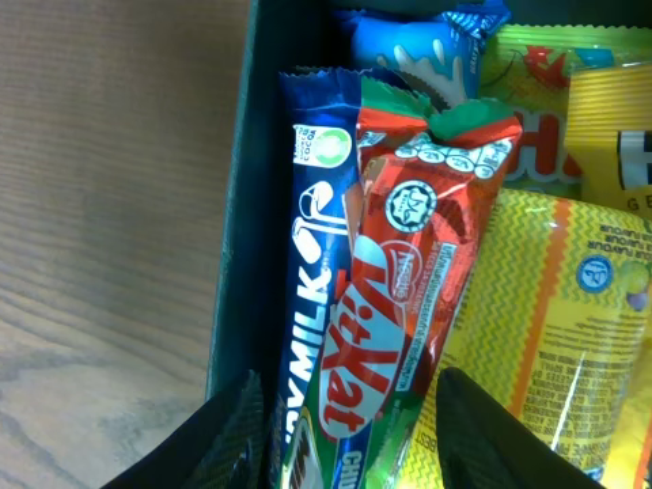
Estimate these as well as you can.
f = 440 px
Q: If a scanner moves across this frame left to right, which of the blue packet at pixel (429,48) or the yellow packet at pixel (550,321) gets scanned earlier?
A: the blue packet
Q: After a horizontal flip of the picture, which one should I tell a viewer is the rightmost, the yellow packet at pixel (550,321) or the blue packet at pixel (429,48)?
A: the blue packet
Q: Sweeping your gaze up the frame from its lower edge, which would you notice first, the yellow packet at pixel (550,321) or the blue packet at pixel (429,48)?
A: the yellow packet
